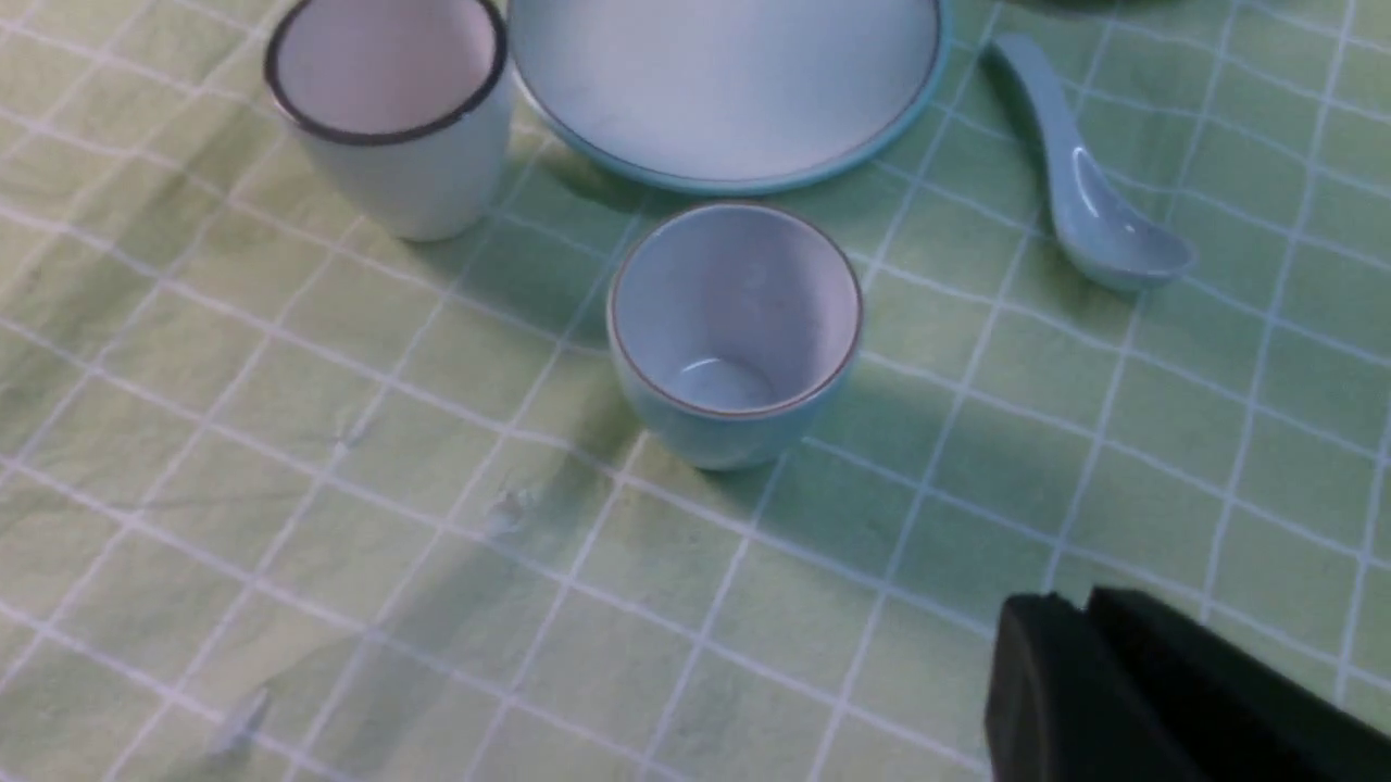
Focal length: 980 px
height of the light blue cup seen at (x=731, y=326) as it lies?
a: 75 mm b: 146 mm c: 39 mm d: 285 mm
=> a
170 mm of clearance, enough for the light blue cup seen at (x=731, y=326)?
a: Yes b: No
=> a
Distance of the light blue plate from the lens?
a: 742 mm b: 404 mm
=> b
